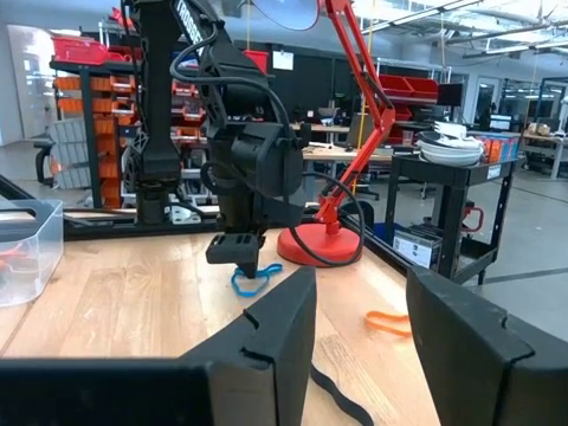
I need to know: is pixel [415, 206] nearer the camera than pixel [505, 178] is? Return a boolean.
false
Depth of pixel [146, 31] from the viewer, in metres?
The camera is 0.57 metres from pixel [146, 31].
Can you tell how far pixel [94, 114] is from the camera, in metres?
Around 2.42 metres.
